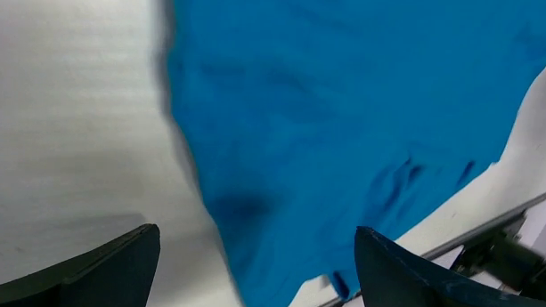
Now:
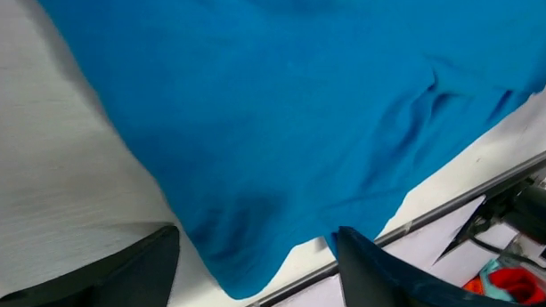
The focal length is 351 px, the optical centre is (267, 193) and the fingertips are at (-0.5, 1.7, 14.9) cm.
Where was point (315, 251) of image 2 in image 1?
[320, 287]
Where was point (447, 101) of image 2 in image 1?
[421, 171]
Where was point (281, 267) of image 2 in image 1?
[294, 298]
